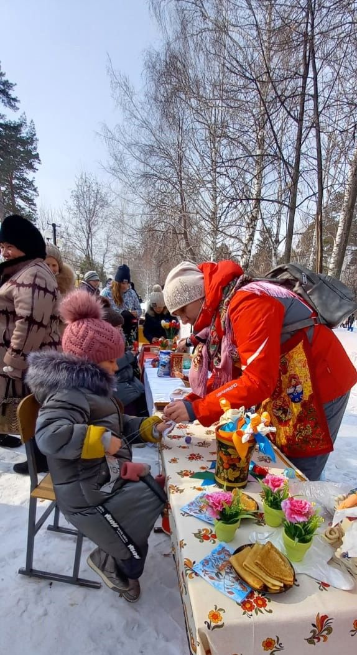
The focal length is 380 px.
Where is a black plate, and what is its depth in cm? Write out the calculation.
Position in the image: (265, 587)
Endpoints: (234, 551), (288, 589)
Span in the image = sqrt((288 - 234)^2 + (589 - 551)^2) = 66 px
True span ≈ 15.5 cm
Depth = focal length * true span / span in the image = 380 * 15.5 / 66 = 89.2 cm
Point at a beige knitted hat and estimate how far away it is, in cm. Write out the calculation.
Position in the image: (183, 286)
Endpoints: (169, 311), (195, 264)
Span in the image = sqrt((195 - 169)^2 + (311 - 264)^2) = 54 px
True span ≈ 23.5 cm
Depth = focal length * true span / span in the image = 380 * 23.5 / 54 = 165.4 cm
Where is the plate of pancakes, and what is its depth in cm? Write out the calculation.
Position in the image: (263, 568)
Endpoints: (234, 552), (293, 583)
Span in the image = sqrt((293 - 234)^2 + (583 - 552)^2) = 67 px
True span ≈ 16.3 cm
Depth = focal length * true span / span in the image = 380 * 16.3 / 67 = 92.4 cm
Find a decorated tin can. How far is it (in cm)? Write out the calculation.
Position in the image: (231, 461)
Endpoints: (221, 425), (235, 488)
Span in the image = sqrt((235 - 221)^2 + (488 - 425)^2) = 65 px
True span ≈ 20.8 cm
Depth = focal length * true span / span in the image = 380 * 20.8 / 65 = 121.6 cm
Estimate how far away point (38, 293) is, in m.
2.267
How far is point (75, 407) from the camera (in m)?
1.461
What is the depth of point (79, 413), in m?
1.466
